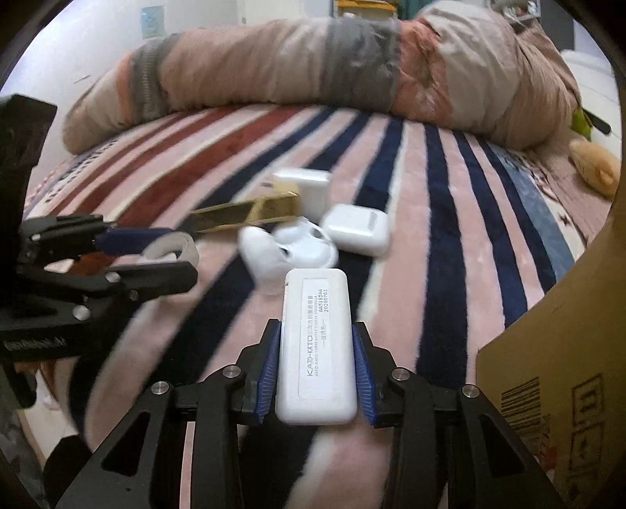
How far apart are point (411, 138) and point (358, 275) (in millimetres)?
325

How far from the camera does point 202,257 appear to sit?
6.70 inches

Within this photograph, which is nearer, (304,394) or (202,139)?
(304,394)

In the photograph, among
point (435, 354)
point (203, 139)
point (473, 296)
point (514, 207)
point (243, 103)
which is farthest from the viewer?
point (243, 103)

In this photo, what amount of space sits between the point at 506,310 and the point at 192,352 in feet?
0.713

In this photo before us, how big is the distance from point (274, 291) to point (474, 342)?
134 mm

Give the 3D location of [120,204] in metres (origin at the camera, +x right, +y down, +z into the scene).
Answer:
(-0.242, -0.080, 0.225)

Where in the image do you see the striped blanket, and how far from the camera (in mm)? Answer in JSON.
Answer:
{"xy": [442, 250], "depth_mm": 175}

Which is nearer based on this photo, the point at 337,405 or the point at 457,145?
the point at 337,405

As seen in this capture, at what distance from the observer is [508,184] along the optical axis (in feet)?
0.877

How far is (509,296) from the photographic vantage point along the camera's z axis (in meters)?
0.143

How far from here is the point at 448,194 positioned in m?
0.230

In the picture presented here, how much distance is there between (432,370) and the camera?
0.379 feet

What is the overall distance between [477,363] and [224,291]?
0.543ft

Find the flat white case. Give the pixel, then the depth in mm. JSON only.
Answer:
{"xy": [316, 348], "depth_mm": 103}

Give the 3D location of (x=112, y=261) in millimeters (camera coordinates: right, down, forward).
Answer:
(-182, -6, 164)

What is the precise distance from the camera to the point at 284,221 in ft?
0.551

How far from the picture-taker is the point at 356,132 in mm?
346

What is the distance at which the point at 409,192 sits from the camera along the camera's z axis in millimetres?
229
